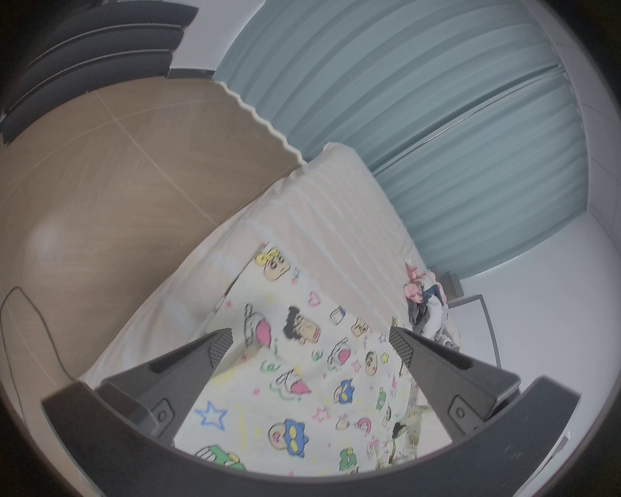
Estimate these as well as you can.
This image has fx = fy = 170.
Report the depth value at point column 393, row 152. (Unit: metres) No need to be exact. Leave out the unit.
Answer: 1.09
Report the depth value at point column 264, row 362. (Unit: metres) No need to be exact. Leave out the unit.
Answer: 0.14
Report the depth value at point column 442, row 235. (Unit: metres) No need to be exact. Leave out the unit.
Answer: 1.37
